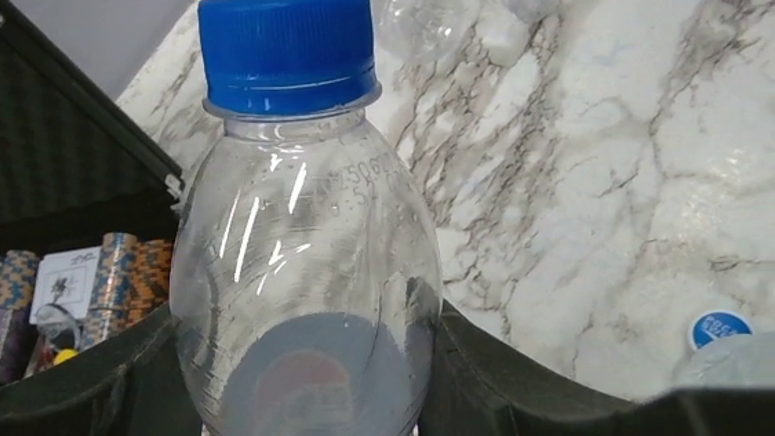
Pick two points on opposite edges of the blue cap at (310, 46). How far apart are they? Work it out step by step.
Real size ≈ 2.8 cm
Edges: (203, 56), (373, 41)
Size in pixels = √((373 − 203)² + (56 − 41)²) = 171 px
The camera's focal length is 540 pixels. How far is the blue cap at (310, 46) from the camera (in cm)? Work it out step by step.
Distance = focal length × real size / size in pixels = 540 × 2.8 / 171 = 8.8 cm
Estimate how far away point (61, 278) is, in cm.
51.1
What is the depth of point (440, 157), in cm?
39.3
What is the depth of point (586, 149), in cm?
34.3
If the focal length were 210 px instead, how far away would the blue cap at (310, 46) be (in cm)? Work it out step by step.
Distance = focal length × real size / size in pixels = 210 × 2.8 / 171 = 3.4 cm
